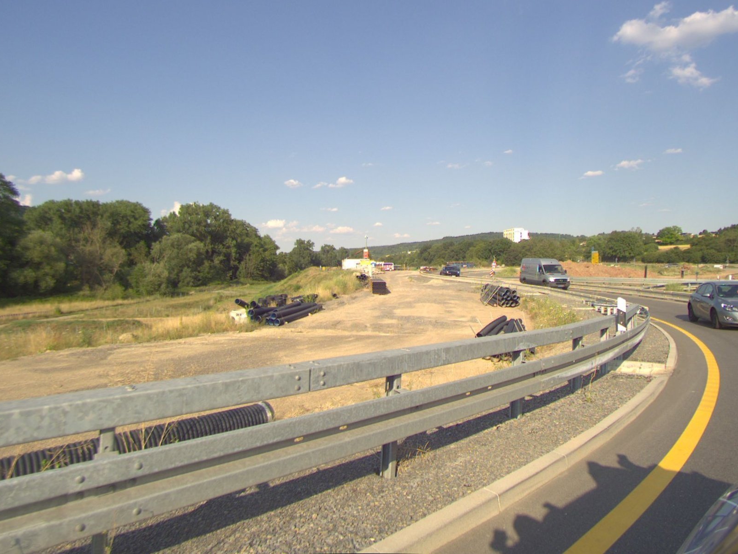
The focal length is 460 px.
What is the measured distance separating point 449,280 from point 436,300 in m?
21.7

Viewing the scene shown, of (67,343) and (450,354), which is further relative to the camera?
(67,343)

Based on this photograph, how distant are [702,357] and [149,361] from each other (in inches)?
510

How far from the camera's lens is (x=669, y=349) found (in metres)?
9.54

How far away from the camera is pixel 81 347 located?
14840mm

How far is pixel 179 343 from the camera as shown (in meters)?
16.5

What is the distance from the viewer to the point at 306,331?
2073cm

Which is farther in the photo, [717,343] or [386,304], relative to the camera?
[386,304]

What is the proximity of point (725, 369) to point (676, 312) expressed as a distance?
1379 centimetres

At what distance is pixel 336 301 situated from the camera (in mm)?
30867

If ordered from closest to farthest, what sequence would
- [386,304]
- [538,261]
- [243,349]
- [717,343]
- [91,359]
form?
1. [717,343]
2. [91,359]
3. [243,349]
4. [386,304]
5. [538,261]

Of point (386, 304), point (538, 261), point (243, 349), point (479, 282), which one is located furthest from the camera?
point (479, 282)

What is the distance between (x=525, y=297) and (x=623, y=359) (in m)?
20.9

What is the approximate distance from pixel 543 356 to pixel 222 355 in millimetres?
8673

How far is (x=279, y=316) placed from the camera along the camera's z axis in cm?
2262

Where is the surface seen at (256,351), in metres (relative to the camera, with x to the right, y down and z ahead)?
(-3.49, 2.22, 14.18)

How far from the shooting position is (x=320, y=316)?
83.2 ft

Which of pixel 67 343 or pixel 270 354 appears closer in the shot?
pixel 270 354

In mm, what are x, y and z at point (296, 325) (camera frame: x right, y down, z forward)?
(-3487, 2255, 22161)

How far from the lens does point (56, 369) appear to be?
11184 millimetres

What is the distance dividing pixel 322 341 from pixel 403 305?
13.0 meters

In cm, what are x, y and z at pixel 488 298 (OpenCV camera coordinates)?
(784, 134, 3003)

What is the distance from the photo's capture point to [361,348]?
15.1 m
